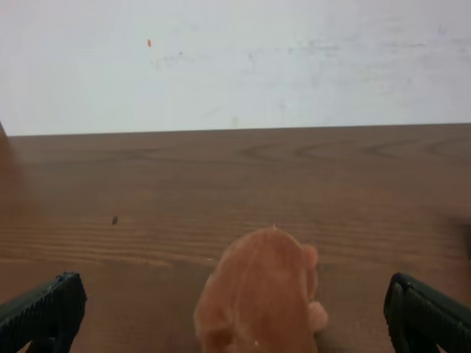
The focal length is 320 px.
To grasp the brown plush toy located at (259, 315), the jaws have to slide right.
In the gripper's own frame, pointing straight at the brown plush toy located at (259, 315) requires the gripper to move down.
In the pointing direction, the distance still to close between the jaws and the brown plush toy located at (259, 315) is 0.07 m.
